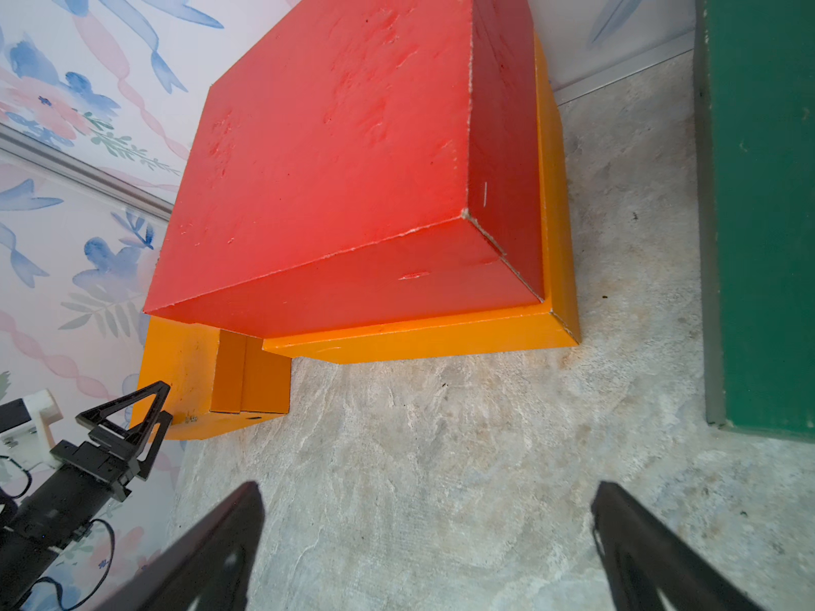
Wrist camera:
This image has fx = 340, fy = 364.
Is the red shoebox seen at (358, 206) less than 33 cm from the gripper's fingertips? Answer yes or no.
Yes
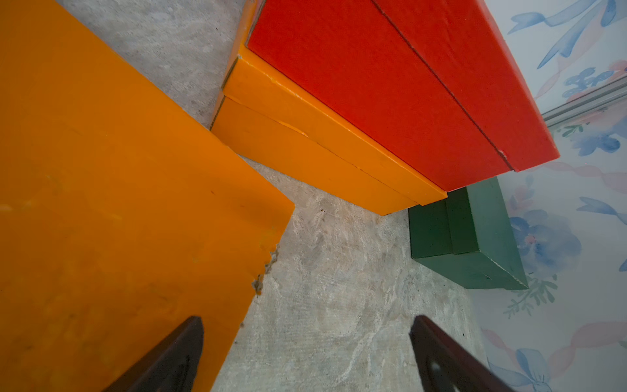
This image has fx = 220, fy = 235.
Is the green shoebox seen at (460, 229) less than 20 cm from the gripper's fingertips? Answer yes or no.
No
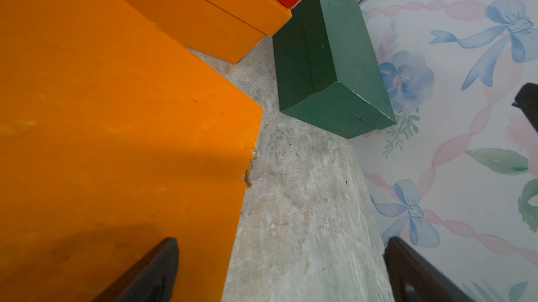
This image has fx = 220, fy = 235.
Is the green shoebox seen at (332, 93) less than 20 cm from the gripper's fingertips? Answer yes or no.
No
